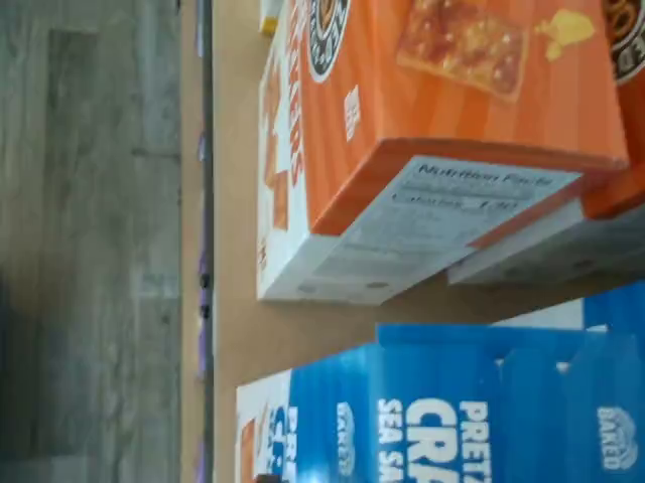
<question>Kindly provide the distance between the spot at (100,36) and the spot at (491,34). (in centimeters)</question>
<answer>I'd say 114.5cm.</answer>
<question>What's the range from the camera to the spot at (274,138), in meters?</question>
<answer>0.293m.</answer>
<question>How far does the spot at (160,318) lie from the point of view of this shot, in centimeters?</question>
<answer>Maybe 102.8cm.</answer>
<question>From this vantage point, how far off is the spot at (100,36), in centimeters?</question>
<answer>Depth: 114.3cm.</answer>
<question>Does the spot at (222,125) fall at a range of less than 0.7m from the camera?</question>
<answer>Yes</answer>
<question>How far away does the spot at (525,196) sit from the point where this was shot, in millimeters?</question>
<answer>182mm from the camera.</answer>
